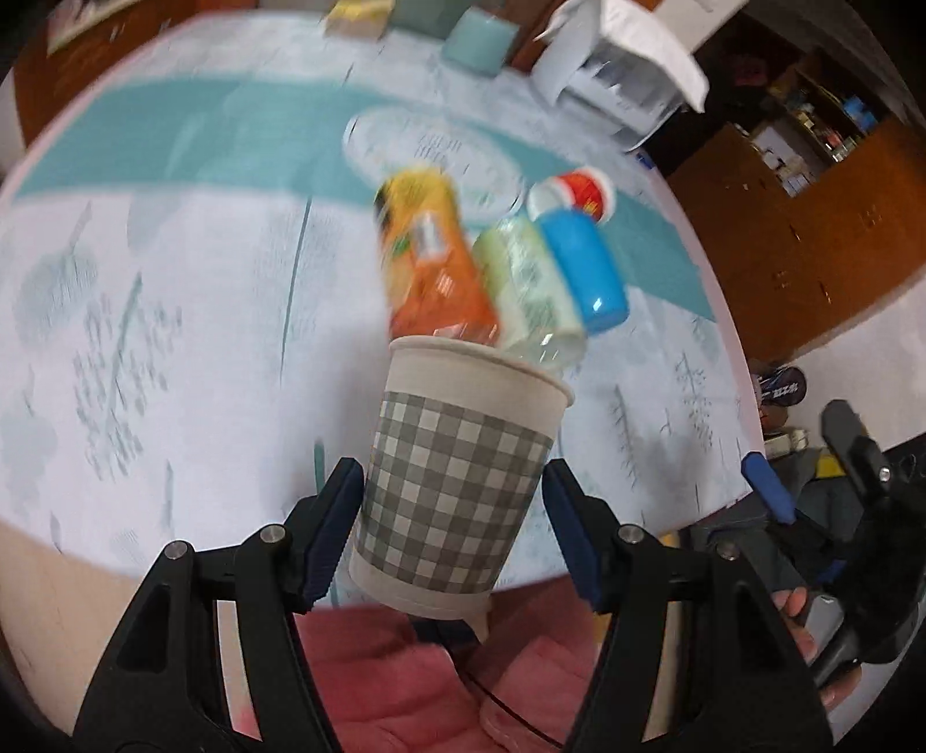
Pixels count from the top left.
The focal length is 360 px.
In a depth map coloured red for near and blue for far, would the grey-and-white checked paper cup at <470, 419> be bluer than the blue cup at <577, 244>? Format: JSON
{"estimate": "no"}
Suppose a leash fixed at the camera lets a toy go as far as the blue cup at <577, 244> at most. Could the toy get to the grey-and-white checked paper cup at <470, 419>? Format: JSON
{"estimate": "yes"}
